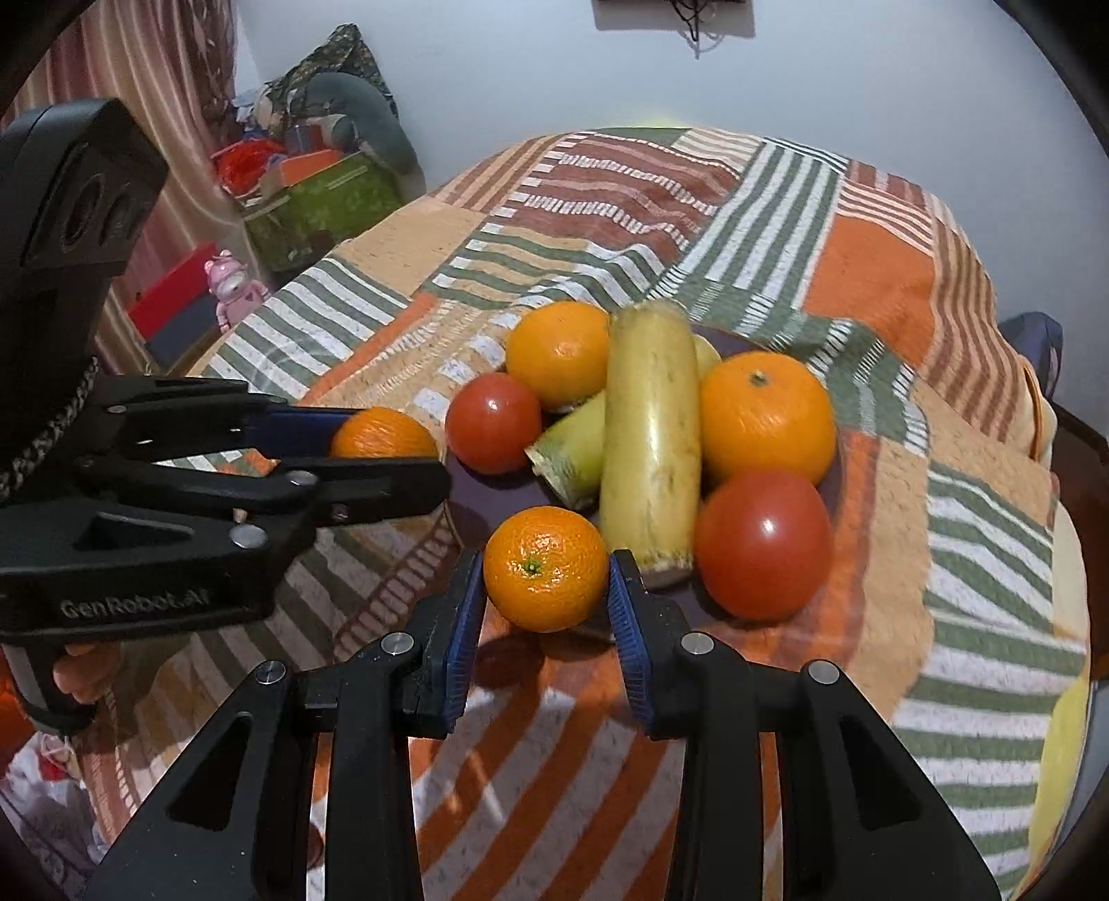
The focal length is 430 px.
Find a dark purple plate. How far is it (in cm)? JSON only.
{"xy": [483, 502], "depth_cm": 19.4}
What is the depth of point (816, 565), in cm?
10.7
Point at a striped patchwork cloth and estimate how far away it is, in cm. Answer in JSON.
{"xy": [814, 254], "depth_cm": 27.5}
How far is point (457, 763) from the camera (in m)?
0.122
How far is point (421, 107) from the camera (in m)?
1.039
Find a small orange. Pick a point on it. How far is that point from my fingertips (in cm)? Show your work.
Where the fingertips would meet: pixel (545, 577), depth ≈ 12.9 cm
Small orange: pixel (545, 567), depth ≈ 10.4 cm
Forward = object depth - fingertip depth = 10.4 - 12.9 = -2.5 cm
Right of the fingertips ≈ 0.0 cm
Down from the fingertips ≈ -1.0 cm
Total distance = √(forward² + right² + down²) = √((-2.5)² + 0.0² + (-1.0)²) = 2.7 cm
